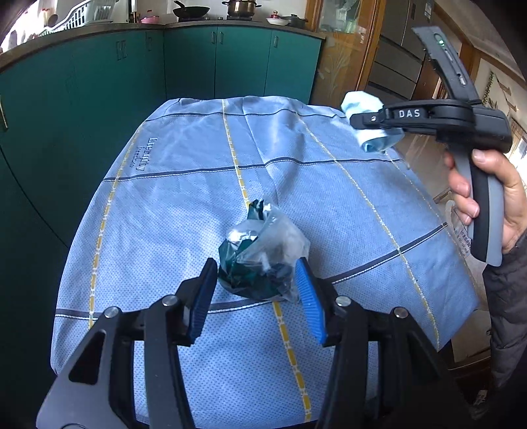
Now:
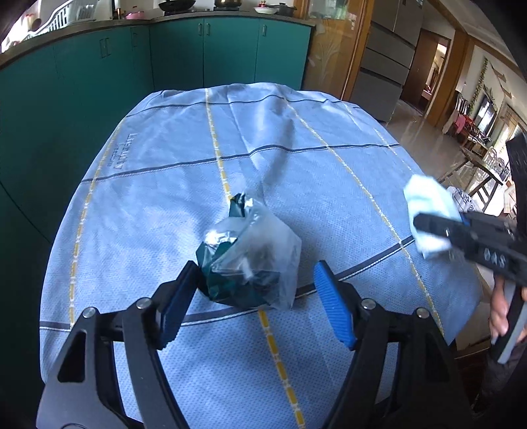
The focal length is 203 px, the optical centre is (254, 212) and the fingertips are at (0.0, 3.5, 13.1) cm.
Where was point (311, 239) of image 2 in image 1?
[318, 242]
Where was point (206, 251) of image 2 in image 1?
[229, 247]
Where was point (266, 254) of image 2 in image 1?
[281, 250]
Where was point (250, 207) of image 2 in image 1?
[268, 211]
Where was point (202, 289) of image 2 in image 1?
[224, 279]
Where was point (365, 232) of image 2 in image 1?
[367, 239]
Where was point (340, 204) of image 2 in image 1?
[345, 213]
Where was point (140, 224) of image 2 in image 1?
[164, 223]
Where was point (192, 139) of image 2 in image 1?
[211, 147]
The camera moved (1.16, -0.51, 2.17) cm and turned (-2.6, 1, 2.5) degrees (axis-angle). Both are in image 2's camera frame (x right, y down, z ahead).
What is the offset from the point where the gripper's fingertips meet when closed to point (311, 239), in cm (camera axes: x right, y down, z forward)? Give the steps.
Match in image 1: (318, 242)
Lens distortion: small
Without the rotation = (318, 242) rotated by (2.6, -1, -2.5) degrees = (315, 230)
Shift in y = 230 - 239 = -9 px, too small to triangulate
Estimated depth ≈ 16.7 cm
Right of the camera = (x - centre x) * depth / focal length = (311 - 254) * 16.7 / 203 = 4.7 cm
Down from the camera = (y - centre y) * depth / focal length = (239 - 212) * 16.7 / 203 = 2.2 cm
From the fingertips = (right, down, depth) - fingertips = (4.7, 2.2, 16.7) - (0.0, 3.5, 13.1) = (4.7, -1.3, 3.6) cm
Between the fingers? no
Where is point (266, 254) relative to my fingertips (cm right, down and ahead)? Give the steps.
Match in image 1: (281, 250)
Lens distortion: small
Without the rotation = (281, 250) rotated by (2.6, -1, -2.5) degrees = (279, 239)
Shift in y = 239 - 254 = -15 px
Pixels from centre = 239 - 212 = 27 px
Depth = (focal length * move down - pixels from centre * move ahead) / shift = (203 * (-0.51) - 27 * 2.17) / (-15) = (-103.53 - 58.59) / (-15) = -162.12 / (-15) = 10.8 cm
Right of the camera = (x - centre x) * depth / focal length = (266 - 254) * 10.8 / 203 = 0.6 cm
Down from the camera = (y - centre y) * depth / focal length = (254 - 212) * 10.8 / 203 = 2.2 cm
From the fingertips = (right, down, depth) - fingertips = (0.6, 2.2, 10.8) - (0.0, 3.5, 13.1) = (0.6, -1.3, -2.3) cm
Between the fingers? maybe
